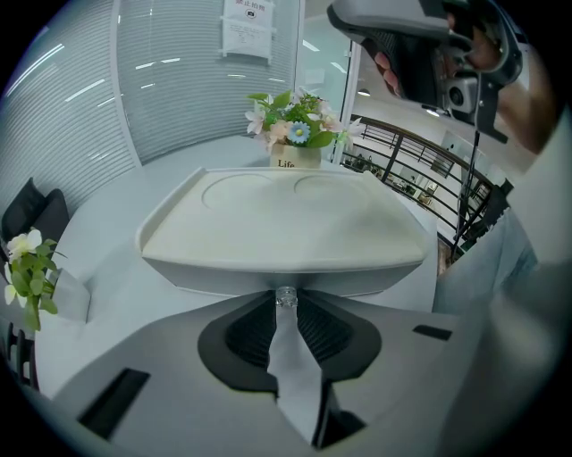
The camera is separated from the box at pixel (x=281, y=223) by 4 inches.
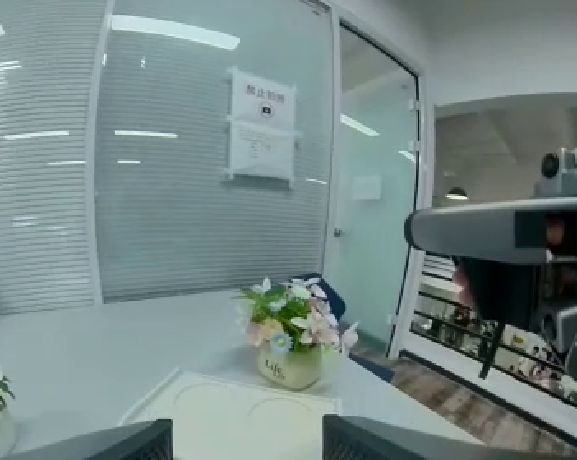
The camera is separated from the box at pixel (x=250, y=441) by 8 inches.
